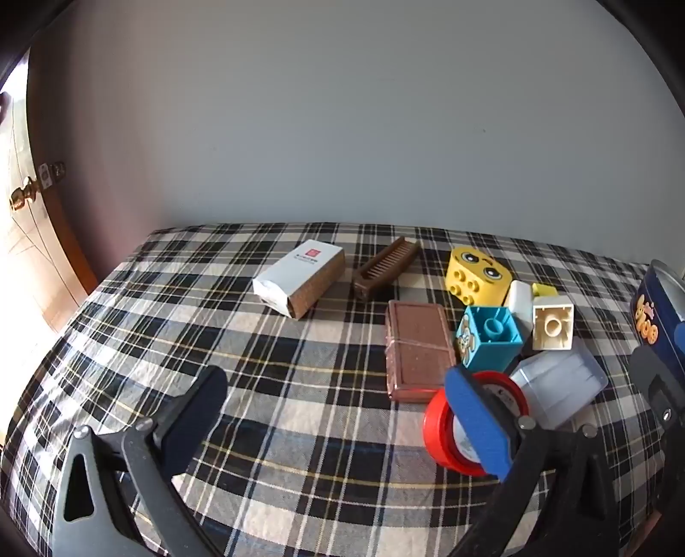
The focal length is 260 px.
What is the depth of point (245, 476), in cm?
11.2
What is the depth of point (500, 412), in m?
0.070
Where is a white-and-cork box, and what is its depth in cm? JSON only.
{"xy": [296, 281], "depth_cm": 20.0}
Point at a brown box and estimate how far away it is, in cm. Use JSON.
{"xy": [419, 352], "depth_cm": 15.0}
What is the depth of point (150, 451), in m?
0.050
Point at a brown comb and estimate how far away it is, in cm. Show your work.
Pixel: (391, 262)
Opposite edges: (376, 254), (395, 279)
Span in pixels = sqrt((395 - 376)^2 + (279 - 254)^2) = 31 px
True span ≈ 2.9 cm
Depth = focal length * true span / span in pixels = 260 * 2.9 / 31 = 24.3 cm
